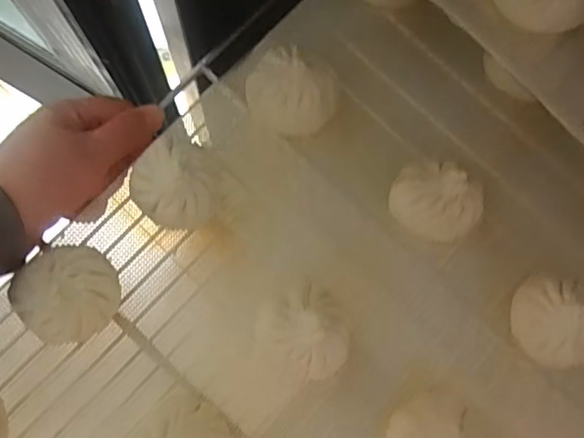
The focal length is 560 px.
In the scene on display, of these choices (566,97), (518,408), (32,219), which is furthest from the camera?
(518,408)

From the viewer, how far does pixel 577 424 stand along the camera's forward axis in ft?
1.114

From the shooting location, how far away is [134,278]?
1.583 ft

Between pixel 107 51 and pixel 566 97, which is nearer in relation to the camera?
pixel 566 97

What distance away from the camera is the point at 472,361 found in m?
0.342

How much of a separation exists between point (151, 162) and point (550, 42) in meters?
0.214

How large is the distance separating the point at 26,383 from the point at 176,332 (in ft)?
0.528

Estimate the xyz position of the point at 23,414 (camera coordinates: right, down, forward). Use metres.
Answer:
(-0.154, 0.112, 0.323)

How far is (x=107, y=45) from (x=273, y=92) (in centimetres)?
10.5

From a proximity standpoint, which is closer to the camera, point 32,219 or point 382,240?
point 32,219

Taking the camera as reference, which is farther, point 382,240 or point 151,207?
point 382,240

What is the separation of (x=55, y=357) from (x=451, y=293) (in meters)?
0.239

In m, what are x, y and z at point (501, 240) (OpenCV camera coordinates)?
(0.131, 0.013, 0.353)

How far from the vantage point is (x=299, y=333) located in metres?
0.302

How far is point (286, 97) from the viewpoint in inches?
12.75

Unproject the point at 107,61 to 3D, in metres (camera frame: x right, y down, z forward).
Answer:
(-0.115, -0.098, 0.348)

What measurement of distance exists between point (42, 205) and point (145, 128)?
0.076 m

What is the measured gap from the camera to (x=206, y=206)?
31.9 centimetres

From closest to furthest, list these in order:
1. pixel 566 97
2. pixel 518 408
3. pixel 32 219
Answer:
pixel 566 97 < pixel 32 219 < pixel 518 408

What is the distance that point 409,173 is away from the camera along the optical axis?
1.105 ft

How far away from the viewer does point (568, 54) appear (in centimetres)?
27.6

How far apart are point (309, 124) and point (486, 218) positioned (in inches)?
4.95

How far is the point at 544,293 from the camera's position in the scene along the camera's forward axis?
0.321 metres
